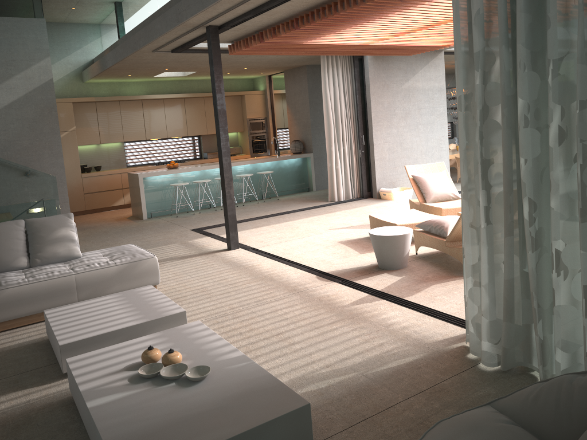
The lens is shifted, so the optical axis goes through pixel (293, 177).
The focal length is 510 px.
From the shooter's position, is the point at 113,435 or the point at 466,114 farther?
the point at 466,114

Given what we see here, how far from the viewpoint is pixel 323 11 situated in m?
5.78

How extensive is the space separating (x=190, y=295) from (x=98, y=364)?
6.46 feet

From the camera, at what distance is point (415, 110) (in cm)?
1070

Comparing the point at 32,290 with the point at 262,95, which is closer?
the point at 32,290

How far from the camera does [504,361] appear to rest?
10.0 feet

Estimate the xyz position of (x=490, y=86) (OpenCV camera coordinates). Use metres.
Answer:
(1.19, -0.55, 3.07)

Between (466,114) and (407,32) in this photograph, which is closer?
(466,114)

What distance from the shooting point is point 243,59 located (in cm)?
998

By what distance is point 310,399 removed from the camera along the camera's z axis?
9.71ft

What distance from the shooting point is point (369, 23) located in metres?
6.29

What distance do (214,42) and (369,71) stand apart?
4.30 meters

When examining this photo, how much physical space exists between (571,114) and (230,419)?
2.30 m

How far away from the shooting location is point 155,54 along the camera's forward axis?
8.40 m

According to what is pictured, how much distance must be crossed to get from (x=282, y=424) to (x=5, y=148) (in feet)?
26.3

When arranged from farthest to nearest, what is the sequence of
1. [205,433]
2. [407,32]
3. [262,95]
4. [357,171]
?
[262,95] → [357,171] → [407,32] → [205,433]

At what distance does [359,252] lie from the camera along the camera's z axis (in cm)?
622

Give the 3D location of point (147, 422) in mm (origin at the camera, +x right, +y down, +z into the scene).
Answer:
(-696, 1169, 2416)

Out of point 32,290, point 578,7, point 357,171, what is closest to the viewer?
point 578,7

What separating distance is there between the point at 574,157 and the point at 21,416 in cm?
349

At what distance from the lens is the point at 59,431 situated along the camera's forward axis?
9.34 feet

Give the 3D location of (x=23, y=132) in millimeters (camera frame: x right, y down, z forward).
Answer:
(-4645, -772, 8706)

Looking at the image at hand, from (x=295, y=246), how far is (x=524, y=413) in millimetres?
5002
